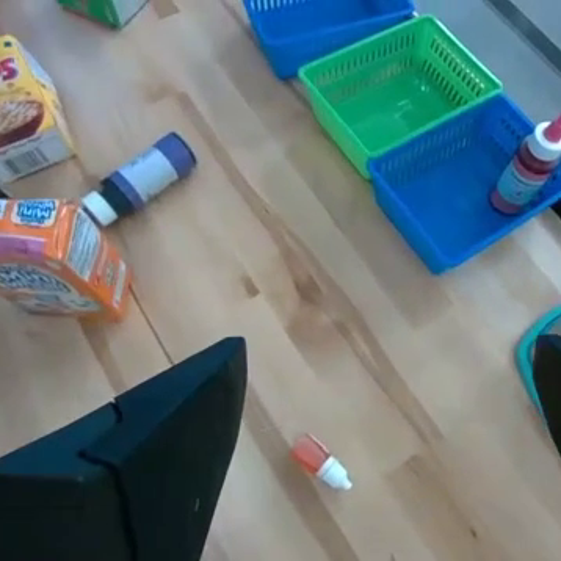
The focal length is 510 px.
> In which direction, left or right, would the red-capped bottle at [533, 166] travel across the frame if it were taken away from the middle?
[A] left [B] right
[B] right
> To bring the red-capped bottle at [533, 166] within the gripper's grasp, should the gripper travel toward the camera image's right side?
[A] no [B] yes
[B] yes
